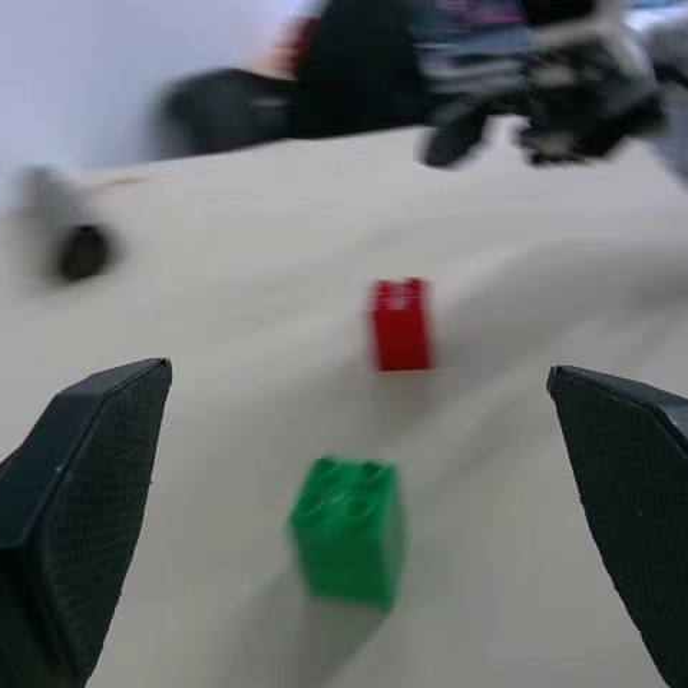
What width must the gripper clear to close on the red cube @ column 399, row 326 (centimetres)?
Best guess: 3.0 centimetres.
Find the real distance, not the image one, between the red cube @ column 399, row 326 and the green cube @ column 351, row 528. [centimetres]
Roughly 14.5 centimetres.
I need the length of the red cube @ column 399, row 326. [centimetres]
It's about 5.2 centimetres long.
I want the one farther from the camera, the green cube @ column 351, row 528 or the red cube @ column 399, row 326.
The red cube, it's more distant.
